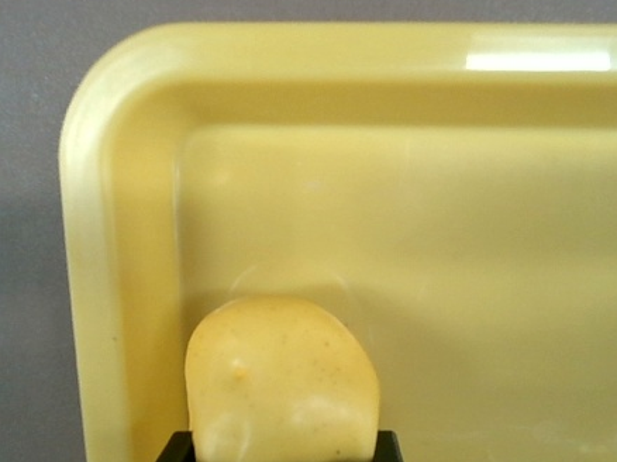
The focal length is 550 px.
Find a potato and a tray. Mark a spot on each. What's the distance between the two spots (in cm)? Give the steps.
Potato: at (281, 381), depth: about 12.8 cm
Tray: at (521, 204), depth: about 17.4 cm
Gap across the image: about 8.8 cm
Depth gap = 17.4 - 12.8 = 4.6 cm
Straight-line distance = sqrt(gap across the image^2 + depth gap^2) = sqrt(8.8^2 + 4.6^2) = 9.9 cm
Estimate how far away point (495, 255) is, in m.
0.177
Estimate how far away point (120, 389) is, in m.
0.175
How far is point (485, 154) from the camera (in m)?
0.171
